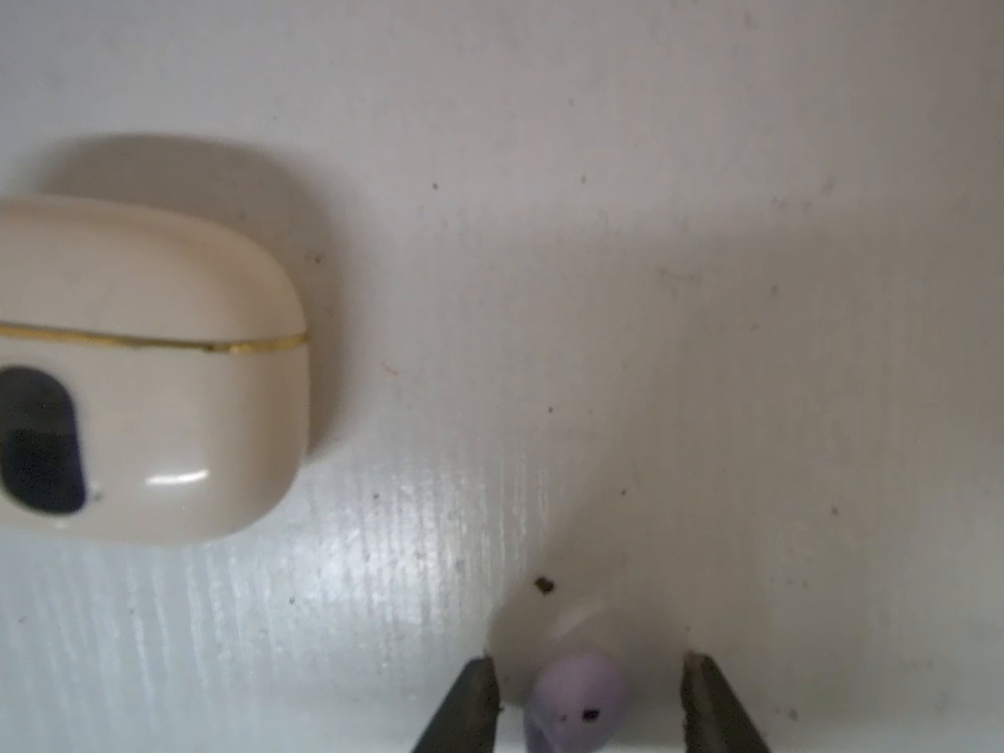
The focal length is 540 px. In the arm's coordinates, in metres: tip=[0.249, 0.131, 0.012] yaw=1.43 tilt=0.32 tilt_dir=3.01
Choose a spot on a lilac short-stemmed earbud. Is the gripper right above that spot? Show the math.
Lilac short-stemmed earbud: at (577, 707)
Spot straight below the gripper: (584, 692)
Gap right in the image: about -0.001 m
Gap up in the image: about -0.002 m
Image right, in the arm's axes = (cos(yaw), sin(yaw)) = (cos(1.43), sin(1.43)) = (0.140, 0.990)
Image up, in the arm's axes = (-sin(yaw), cos(yaw)) = (-0.990, 0.140)
Move = gap right * image right + gap up * image up = -0.001 * (0.140, 0.990) + (-0.002) * (-0.990, 0.140) = (0.002, -0.001) m
New position = tip + move = (0.249, 0.131) + (0.002, -0.001) = (0.251, 0.130) m
Length of the move = sqrt(0.002^2 + (-0.001)^2) = 0.002 m
Lined up (within 0.02 m)? 0.002 < 0.02, so yes
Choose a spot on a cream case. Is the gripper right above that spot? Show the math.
Cream case: at (92, 338)
Spot straight below the gripper: (584, 692)
Gap right in the image: about -0.062 m
Gap up in the image: about 0.060 m
Image right, in the arm's axes = (cos(yaw), sin(yaw)) = (cos(1.43), sin(1.43)) = (0.140, 0.990)
Image up, in the arm's axes = (-sin(yaw), cos(yaw)) = (-0.990, 0.140)
Move = gap right * image right + gap up * image up = -0.062 * (0.140, 0.990) + 0.060 * (-0.990, 0.140) = (-0.068, -0.053) m
New position = tip + move = (0.249, 0.131) + (-0.068, -0.053) = (0.181, 0.078) m
Length of the move = sqrt((-0.068)^2 + (-0.053)^2) = 0.086 m
Lined up (within 0.02 m)? 0.086 >= 0.02, so no
